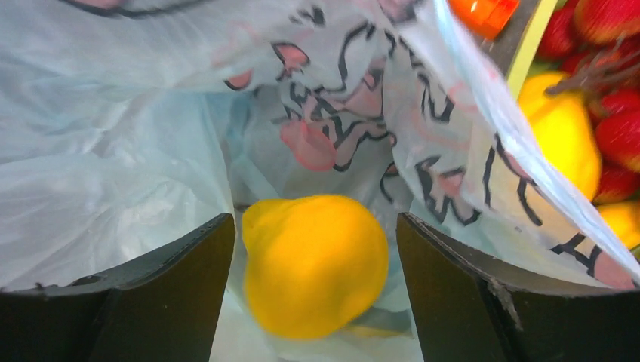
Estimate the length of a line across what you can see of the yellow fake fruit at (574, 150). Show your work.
True span ≈ 8.1 cm
Edge pixels: (537, 74), (595, 192)
Span in pixels = sqrt((595 - 537)^2 + (192 - 74)^2) = 131 px
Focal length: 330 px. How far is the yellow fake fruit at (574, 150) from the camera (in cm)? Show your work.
Distance = focal length * true span / span in pixels = 330 * 8.1 / 131 = 20.4 cm
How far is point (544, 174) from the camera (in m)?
0.104
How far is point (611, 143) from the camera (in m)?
0.185
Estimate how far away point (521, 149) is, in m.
0.106
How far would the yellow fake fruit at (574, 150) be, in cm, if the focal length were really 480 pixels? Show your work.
Distance = focal length * true span / span in pixels = 480 * 8.1 / 131 = 29.7 cm
